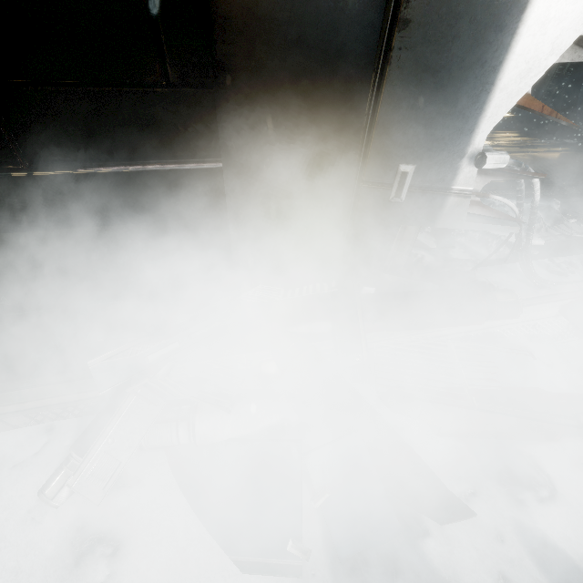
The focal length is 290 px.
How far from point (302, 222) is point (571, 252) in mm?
3444

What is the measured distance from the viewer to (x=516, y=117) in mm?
9195

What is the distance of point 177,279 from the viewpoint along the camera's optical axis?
240cm

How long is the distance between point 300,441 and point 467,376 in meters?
1.56

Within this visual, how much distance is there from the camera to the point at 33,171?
1670 mm

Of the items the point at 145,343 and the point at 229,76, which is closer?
the point at 229,76

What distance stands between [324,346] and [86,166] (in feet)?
6.64

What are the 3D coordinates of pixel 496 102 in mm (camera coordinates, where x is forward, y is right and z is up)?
(1644, 1153, 1066)

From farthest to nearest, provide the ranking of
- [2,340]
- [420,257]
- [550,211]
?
[550,211]
[420,257]
[2,340]

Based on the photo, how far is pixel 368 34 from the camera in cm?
174

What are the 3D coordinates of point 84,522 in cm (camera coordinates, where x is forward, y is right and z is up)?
(166, -118, -132)

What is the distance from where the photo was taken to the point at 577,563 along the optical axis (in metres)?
1.55

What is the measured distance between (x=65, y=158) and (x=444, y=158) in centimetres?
228

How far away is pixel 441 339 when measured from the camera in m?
2.55

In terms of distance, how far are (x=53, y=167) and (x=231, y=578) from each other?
250 cm

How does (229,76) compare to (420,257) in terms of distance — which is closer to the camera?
(229,76)

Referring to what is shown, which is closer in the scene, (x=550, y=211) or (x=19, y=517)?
(x=19, y=517)

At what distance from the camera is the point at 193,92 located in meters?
1.59

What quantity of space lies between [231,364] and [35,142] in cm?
179

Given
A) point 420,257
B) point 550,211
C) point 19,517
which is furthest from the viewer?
point 550,211

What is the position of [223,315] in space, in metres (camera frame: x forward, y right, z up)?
(2.29, -0.53, -0.19)

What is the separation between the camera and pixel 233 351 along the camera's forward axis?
2.28m

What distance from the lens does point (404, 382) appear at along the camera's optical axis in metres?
2.14
